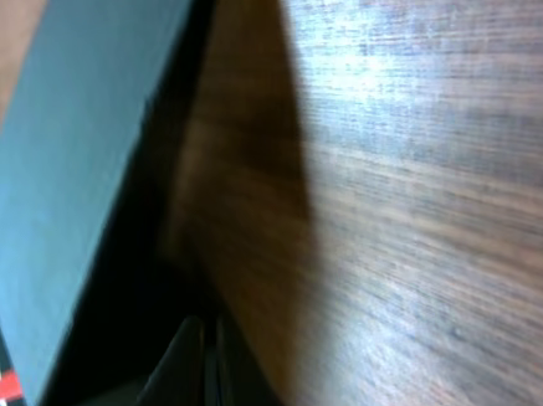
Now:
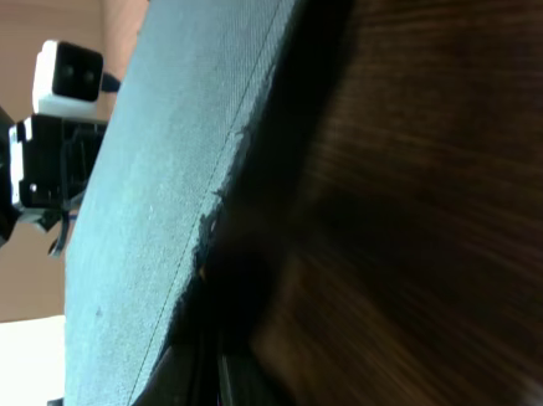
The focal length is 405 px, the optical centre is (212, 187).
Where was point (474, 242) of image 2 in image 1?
[269, 89]
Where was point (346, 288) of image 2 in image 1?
[209, 162]
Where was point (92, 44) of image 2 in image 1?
out of view
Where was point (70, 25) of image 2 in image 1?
out of view
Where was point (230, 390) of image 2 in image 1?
on the gripper
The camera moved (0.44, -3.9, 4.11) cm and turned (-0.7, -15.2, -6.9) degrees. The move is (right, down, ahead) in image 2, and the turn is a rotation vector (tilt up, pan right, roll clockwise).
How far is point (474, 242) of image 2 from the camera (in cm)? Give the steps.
Match in image 1: (269, 89)
Lens distortion: small
Corrected for the turn = (269, 89) rotated by (0.7, 15.2, 6.9) degrees = (399, 91)
Disparity in y = 91 − 242 = -151 px
Pixels from centre = 91 − 187 = -96 px
Depth = (focal length × move down − pixels from centre × move ahead) / disparity = (405 × (-3.9) − (-96) × 4.11) / (-151) = (-1579.5 − (-394.56)) / (-151) = -1184.94 / (-151) = 7.8 cm
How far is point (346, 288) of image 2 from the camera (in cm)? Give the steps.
Match in image 1: (209, 162)
Lens distortion: small
Corrected for the turn = (209, 162) rotated by (0.7, 15.2, 6.9) degrees = (322, 163)
Disparity in y = 163 − 288 = -125 px
Pixels from centre = 163 − 187 = -24 px
Depth = (focal length × move down − pixels from centre × move ahead) / disparity = (405 × (-3.9) − (-24) × 4.11) / (-125) = (-1579.5 − (-98.64)) / (-125) = -1480.86 / (-125) = 11.8 cm
